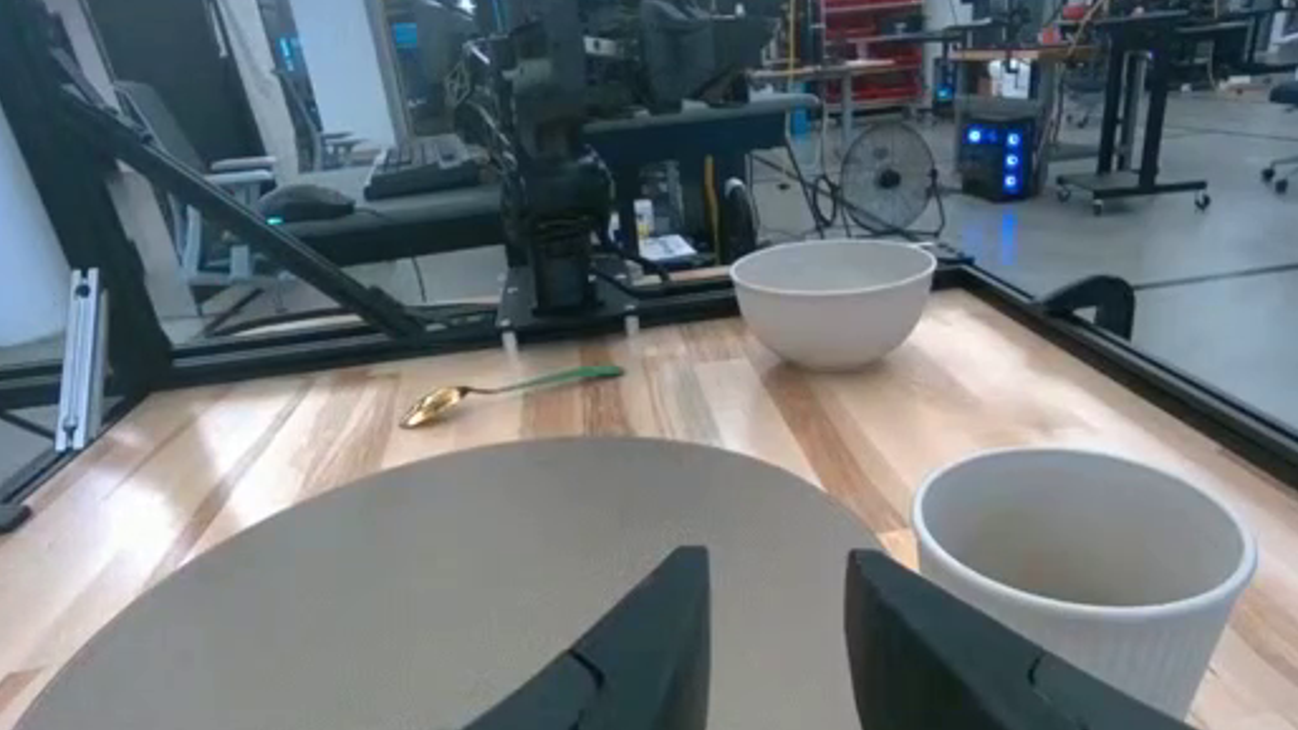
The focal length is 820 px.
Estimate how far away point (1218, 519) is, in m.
0.226
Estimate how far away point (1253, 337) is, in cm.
262.3
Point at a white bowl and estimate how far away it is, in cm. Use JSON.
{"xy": [832, 301], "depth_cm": 56.3}
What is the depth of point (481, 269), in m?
1.056
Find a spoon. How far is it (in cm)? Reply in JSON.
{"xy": [511, 385], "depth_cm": 63.8}
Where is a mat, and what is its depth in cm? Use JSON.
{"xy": [397, 612], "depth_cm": 38.5}
